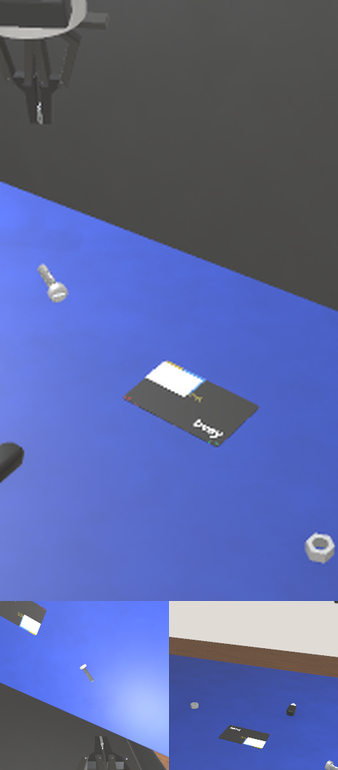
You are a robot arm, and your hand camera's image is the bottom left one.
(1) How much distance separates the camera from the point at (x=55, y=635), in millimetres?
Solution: 234
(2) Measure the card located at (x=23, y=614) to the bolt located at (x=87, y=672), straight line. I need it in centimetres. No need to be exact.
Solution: 17
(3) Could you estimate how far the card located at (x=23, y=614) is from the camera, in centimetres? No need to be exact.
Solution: 23
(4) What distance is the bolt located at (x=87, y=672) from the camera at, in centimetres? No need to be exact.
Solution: 24
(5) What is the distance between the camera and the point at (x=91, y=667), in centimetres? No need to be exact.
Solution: 25
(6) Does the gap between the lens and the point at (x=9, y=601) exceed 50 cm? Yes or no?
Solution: No
